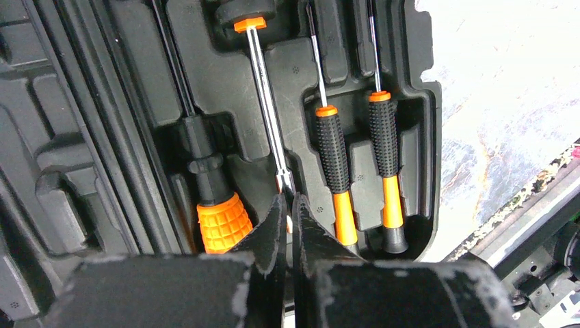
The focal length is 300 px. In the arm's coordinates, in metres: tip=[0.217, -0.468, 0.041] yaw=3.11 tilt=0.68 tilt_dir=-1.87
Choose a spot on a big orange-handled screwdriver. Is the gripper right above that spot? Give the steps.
Big orange-handled screwdriver: pixel (222, 214)
Going straight down, the gripper lands at: (288, 197)
Offset right in the picture ≈ -0.033 m
Offset up in the picture ≈ -0.004 m
Picture right, in the arm's axes = (cos(yaw), sin(yaw)) = (cos(3.11), sin(3.11)) = (-1.000, 0.032)
Picture up, in the arm's axes = (-sin(yaw), cos(yaw)) = (-0.032, -1.000)
Move = offset right * picture right + offset up * picture up = -0.033 * (-1.000, 0.032) + (-0.004) * (-0.032, -1.000) = (0.033, 0.003) m
Target = tip + move = (0.217, -0.468) + (0.033, 0.003) = (0.250, -0.465) m
Length of the move = sqrt(0.033^2 + 0.003^2) = 0.033 m
Lined up (within 0.02 m)? 0.033 >= 0.02, so no
